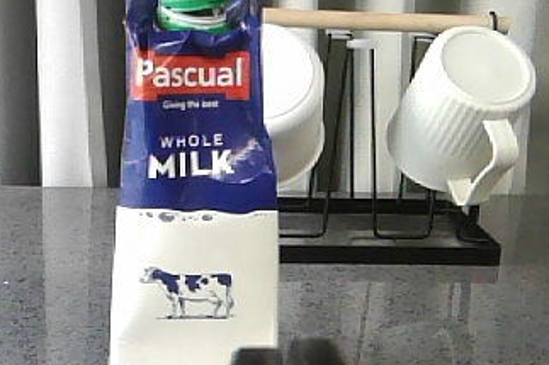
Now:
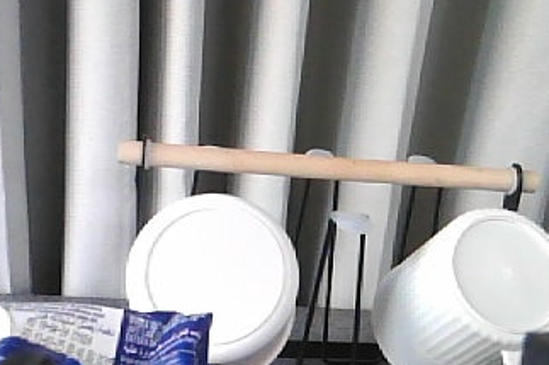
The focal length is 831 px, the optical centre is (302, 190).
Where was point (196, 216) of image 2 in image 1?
hidden
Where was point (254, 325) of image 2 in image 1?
[292, 105]
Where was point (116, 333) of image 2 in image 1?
out of view
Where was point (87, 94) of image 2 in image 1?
hidden
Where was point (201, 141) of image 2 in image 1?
hidden
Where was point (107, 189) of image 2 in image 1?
hidden
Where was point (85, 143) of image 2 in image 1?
hidden
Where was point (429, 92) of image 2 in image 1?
out of view
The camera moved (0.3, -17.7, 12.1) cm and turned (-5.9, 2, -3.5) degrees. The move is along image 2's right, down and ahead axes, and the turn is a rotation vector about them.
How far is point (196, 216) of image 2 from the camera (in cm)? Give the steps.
In image 1: hidden, so can't triangulate
Depth ~ 42.9 cm
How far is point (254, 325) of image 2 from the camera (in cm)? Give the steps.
In image 1: (292, 105)
Lens distortion: small
With the camera's turn undone = (292, 105) rotated by (5.9, -2, 3.5) degrees = (271, 16)
Shift in y = 16 - 325 = -309 px
Pixels from centre = 16 - 190 = -174 px
Depth = (focal length * move down - pixels from centre * move ahead) / shift = (831 * (-17.7) - (-174) * 12.1) / (-309) = (-14708.7 - (-2105.4)) / (-309) = -12603.3 / (-309) = 40.8 cm
